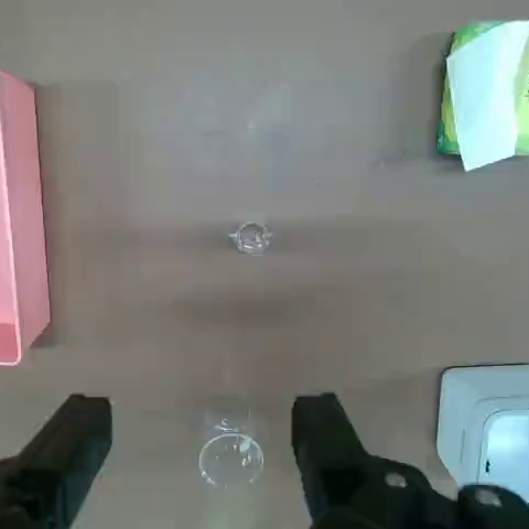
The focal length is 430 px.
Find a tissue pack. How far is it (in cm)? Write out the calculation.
Position in the image: (496, 95)
Opposite edges: (480, 167), (510, 21)
Apparent size = sqrt((510 - 480)^2 + (167 - 21)^2) = 149 px
True size: about 14.3 cm
Depth = focal length * true size / apparent size = 430 * 14.3 / 149 = 41.3 cm
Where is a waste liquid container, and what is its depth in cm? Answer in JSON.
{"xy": [20, 209], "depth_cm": 46.5}
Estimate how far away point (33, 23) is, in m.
0.485
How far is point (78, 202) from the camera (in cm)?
53.2
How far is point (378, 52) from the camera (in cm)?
48.6
